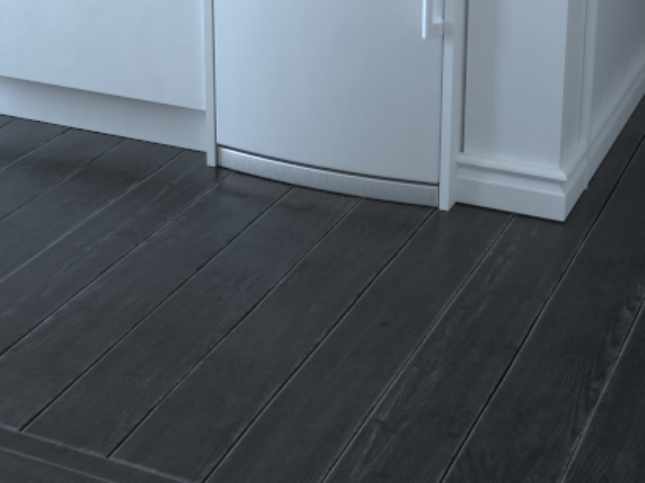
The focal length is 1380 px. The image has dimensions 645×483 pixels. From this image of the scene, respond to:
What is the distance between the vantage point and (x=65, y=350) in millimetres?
2660

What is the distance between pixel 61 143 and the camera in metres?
3.56

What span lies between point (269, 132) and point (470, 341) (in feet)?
2.77

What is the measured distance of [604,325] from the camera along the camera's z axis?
2.76 meters

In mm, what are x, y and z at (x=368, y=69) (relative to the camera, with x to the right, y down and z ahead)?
(104, -386, 3121)

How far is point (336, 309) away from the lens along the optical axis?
110 inches

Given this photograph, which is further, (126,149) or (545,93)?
(126,149)

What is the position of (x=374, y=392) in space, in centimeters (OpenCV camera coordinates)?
(9, 26, 254)

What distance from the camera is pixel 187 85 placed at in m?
3.37

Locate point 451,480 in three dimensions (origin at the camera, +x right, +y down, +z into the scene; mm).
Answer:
(204, 373, 2318)

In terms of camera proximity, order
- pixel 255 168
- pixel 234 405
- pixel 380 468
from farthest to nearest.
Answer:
pixel 255 168, pixel 234 405, pixel 380 468

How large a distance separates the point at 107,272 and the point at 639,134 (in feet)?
4.89

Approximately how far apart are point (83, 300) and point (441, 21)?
0.97m

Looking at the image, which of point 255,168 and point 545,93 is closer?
point 545,93

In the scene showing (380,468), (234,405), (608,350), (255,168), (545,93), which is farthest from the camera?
(255,168)

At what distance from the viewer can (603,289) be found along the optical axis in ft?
9.48

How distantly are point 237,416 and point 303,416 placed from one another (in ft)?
0.37

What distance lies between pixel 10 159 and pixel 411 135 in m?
1.03

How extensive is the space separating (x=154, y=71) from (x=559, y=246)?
3.52 ft

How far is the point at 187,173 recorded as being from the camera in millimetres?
3394

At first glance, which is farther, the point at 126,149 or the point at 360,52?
the point at 126,149

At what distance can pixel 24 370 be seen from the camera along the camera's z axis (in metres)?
2.60

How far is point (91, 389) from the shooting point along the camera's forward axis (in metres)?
2.54
